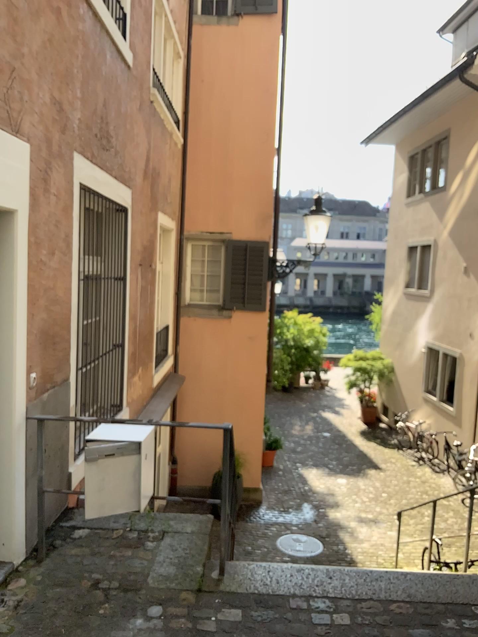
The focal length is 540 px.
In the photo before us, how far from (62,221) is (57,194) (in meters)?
0.18

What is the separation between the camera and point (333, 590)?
3035mm

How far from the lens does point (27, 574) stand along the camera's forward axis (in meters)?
3.07

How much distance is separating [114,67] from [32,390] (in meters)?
3.01

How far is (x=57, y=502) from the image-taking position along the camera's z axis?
145 inches

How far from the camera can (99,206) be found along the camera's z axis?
448 centimetres

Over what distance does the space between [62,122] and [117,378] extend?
90.5 inches

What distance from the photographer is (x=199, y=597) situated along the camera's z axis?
291 centimetres

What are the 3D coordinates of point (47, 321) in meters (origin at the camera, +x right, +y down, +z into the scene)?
(-1.23, 0.03, 3.43)

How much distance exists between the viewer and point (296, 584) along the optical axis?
3082 millimetres

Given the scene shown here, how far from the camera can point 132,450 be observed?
112 inches

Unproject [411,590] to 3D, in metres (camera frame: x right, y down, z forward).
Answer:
(0.98, 1.57, 3.08)

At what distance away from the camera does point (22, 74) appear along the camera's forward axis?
2885 mm

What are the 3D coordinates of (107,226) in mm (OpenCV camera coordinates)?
(-1153, -783, 4652)

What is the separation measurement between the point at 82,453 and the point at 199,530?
4.11 feet

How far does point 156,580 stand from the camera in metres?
3.04

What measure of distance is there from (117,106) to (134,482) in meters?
3.38
